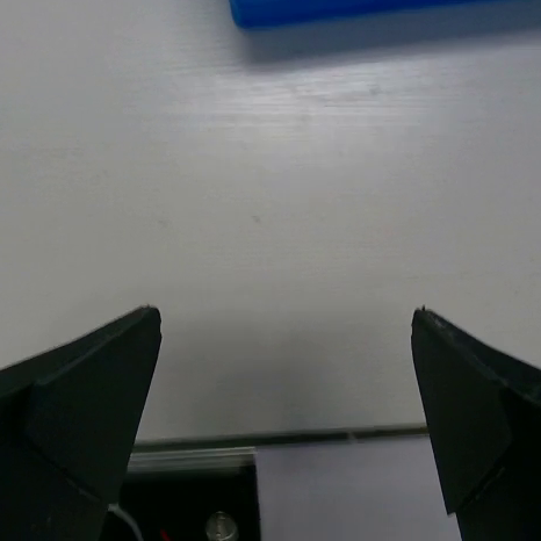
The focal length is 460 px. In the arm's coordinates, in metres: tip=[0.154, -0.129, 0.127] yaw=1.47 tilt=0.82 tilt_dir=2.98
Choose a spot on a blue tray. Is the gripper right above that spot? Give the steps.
Blue tray: pixel (258, 4)
Going straight down, the gripper lands at: (279, 282)
Offset right in the picture ≈ -0.010 m
Offset up in the picture ≈ 0.138 m
Picture right, in the arm's axes = (cos(yaw), sin(yaw)) = (cos(1.47), sin(1.47)) = (0.101, 0.995)
Picture up, in the arm's axes = (-sin(yaw), cos(yaw)) = (-0.995, 0.101)
Move = offset right × picture right + offset up × picture up = -0.010 × (0.101, 0.995) + 0.138 × (-0.995, 0.101) = (-0.138, 0.004) m
Target = tip + move = (0.154, -0.129) + (-0.138, 0.004) = (0.016, -0.125) m
Distance to move = √((-0.138)² + 0.004²) = 0.138 m
Lined up (within 0.02 m)? 0.138 ≥ 0.02, so no
